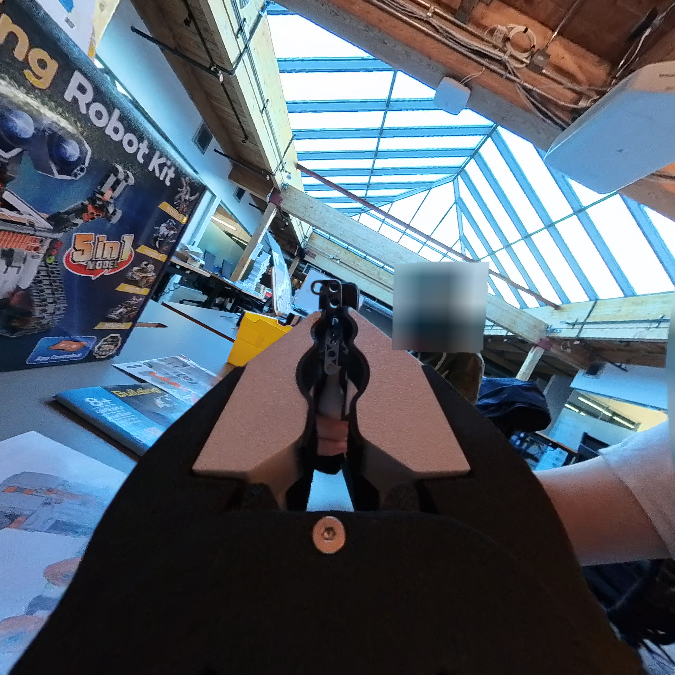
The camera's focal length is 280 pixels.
(1) What is the distance between the camera and the point at (507,457)?
Solution: 0.067 m
(2) Would you say the point at (118,451) is behind the point at (586,100), depth-wise, from the camera's view? Reply YES or NO.
Solution: NO
(3) What's the range from the camera to the point at (137,30)?
Solution: 3.421 m
(4) Between the point at (241,310) and the point at (581,496), what's closest to the camera?
Solution: the point at (581,496)
(5) Quick sanity check: the point at (168,499) more than 0.11 m out from the camera? Reply YES or NO.
Solution: NO
(6) Distance between the point at (137,30) and the point at (118,451) please
Solution: 5.458 m
(7) I'd like to know the distance between the point at (581,496) and the point at (586,100).
Solution: 2.926 m
(8) Estimate the distance that separates the point at (507,457) and the point at (168,499).
Solution: 0.076 m
